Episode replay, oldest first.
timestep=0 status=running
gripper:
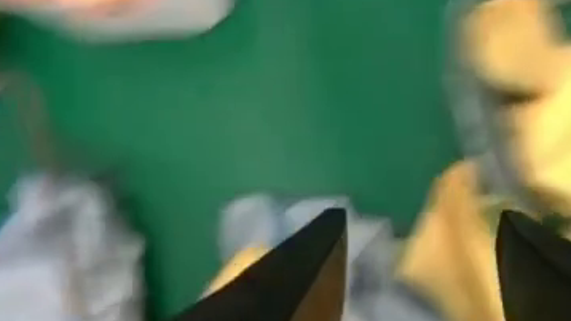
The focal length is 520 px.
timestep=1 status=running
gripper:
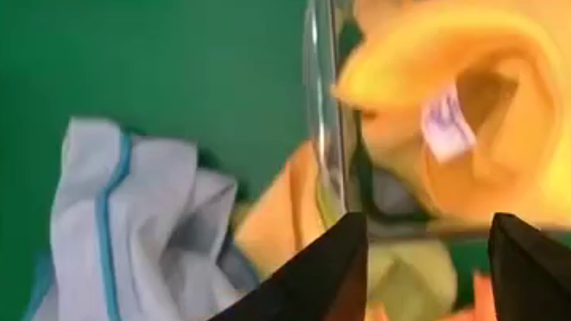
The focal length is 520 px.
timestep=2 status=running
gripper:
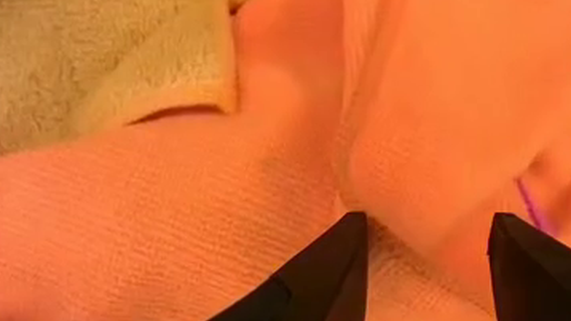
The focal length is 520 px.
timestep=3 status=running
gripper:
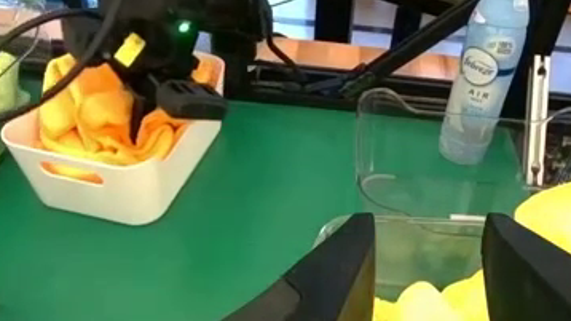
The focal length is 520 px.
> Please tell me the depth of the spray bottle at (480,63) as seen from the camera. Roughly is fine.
495 mm
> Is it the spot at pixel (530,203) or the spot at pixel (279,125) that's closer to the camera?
the spot at pixel (530,203)
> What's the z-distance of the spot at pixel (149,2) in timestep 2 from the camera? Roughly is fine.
154 mm
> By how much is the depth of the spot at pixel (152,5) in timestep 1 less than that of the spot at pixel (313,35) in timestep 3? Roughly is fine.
646 mm
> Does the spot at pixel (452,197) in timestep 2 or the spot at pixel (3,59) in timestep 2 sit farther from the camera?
the spot at pixel (3,59) in timestep 2
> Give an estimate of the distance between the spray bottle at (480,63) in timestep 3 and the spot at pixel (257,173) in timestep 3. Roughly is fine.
260 mm
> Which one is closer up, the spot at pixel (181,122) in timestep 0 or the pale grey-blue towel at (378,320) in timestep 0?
the pale grey-blue towel at (378,320) in timestep 0
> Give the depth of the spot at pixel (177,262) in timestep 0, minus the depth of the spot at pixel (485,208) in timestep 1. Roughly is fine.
177 mm
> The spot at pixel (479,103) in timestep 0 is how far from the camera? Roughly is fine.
266 mm
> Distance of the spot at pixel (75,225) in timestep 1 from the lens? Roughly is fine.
314 mm
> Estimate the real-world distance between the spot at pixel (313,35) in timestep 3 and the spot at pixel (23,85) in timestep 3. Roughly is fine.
530 mm
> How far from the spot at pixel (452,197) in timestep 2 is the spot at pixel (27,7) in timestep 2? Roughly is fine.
122 mm
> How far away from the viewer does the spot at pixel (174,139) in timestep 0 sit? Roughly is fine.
410 mm
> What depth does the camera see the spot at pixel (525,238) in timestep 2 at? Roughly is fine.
85 mm
